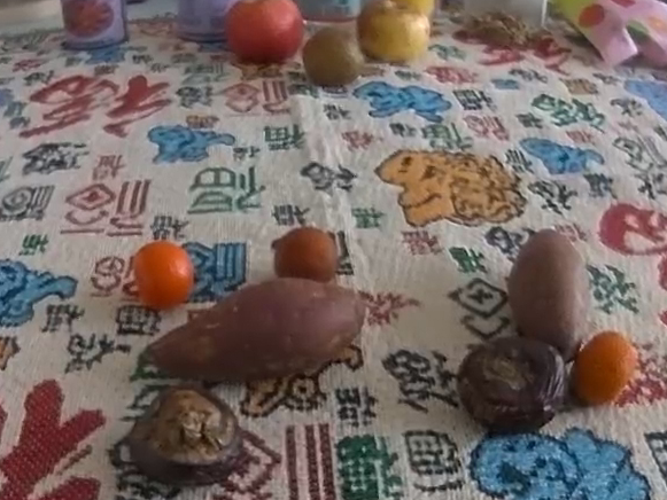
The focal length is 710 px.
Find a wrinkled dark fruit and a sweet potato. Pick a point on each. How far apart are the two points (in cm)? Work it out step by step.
Wrinkled dark fruit: at (512, 379), depth ≈ 26.9 cm
Sweet potato: at (276, 327), depth ≈ 28.3 cm
Gap in the image plane ≈ 9.6 cm
Depth gap = 28.3 - 26.9 = 1.4 cm
Total distance = √(gap in the image plane² + depth gap²) = √(9.6² + 1.4²) = 9.7 cm
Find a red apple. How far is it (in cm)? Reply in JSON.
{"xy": [263, 26], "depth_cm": 54.9}
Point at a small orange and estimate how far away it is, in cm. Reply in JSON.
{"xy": [607, 358], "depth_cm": 27.0}
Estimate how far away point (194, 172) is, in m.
0.440
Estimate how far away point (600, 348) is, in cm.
27.2
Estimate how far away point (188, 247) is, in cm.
38.0
